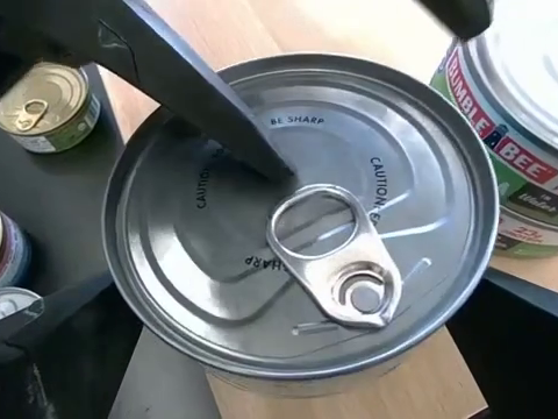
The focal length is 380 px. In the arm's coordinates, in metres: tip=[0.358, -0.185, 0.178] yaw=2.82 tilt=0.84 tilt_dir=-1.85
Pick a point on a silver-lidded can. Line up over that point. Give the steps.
Silver-lidded can: pixel (295, 234)
Going straight down, the gripper lands at: (300, 274)
Offset right in the picture ≈ -0.002 m
Offset up in the picture ≈ 0.003 m
Picture right, in the arm's axes = (cos(yaw), sin(yaw)) = (cos(2.82), sin(2.82)) = (-0.949, 0.316)
Picture up, in the arm's axes = (-sin(yaw), cos(yaw)) = (-0.316, -0.949)
Move = offset right × picture right + offset up × picture up = -0.002 × (-0.949, 0.316) + 0.003 × (-0.316, -0.949) = (0.001, -0.003) m
Goal = tip + move = (0.358, -0.185) + (0.001, -0.003) = (0.359, -0.188) m
Distance to move = √(0.001² + (-0.003)²) = 0.003 m
Already lined up (within 0.02 m)? 0.003 < 0.02, so yes
